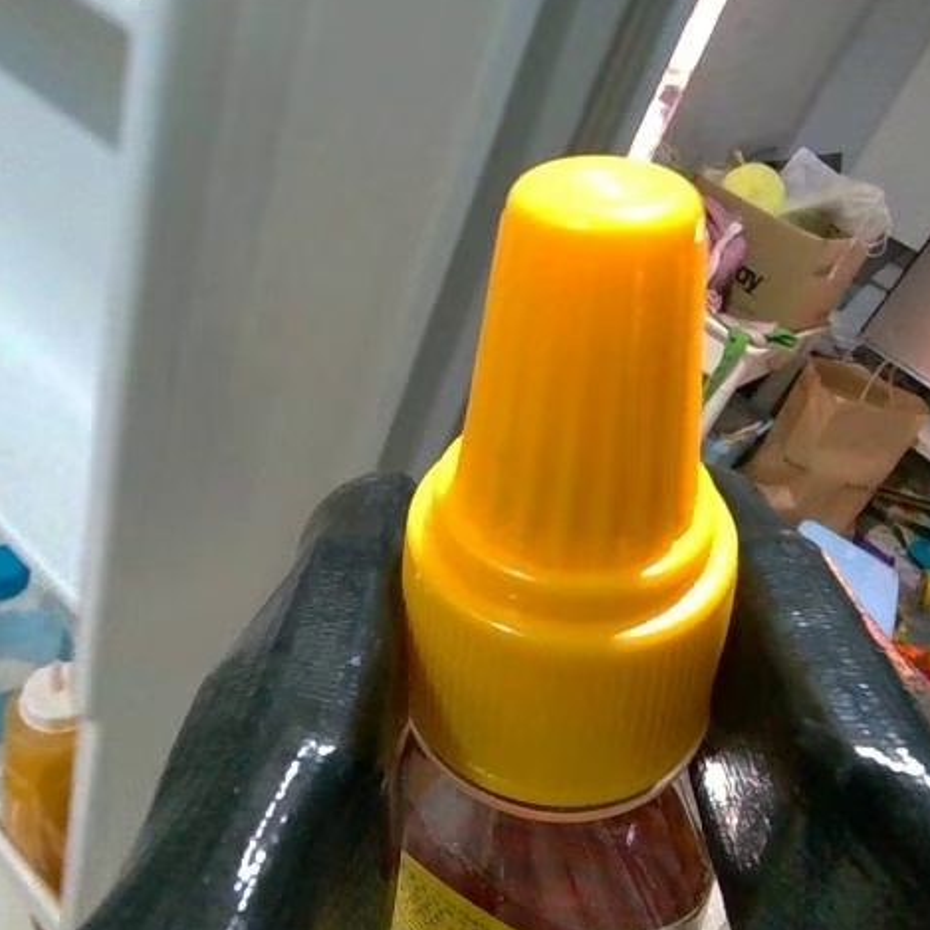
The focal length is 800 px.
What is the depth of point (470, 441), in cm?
6.4
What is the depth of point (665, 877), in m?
0.079
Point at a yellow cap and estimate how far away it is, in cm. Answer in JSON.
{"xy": [572, 572], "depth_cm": 6.2}
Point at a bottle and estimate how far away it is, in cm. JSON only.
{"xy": [42, 720], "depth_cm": 42.2}
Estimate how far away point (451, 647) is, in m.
0.066
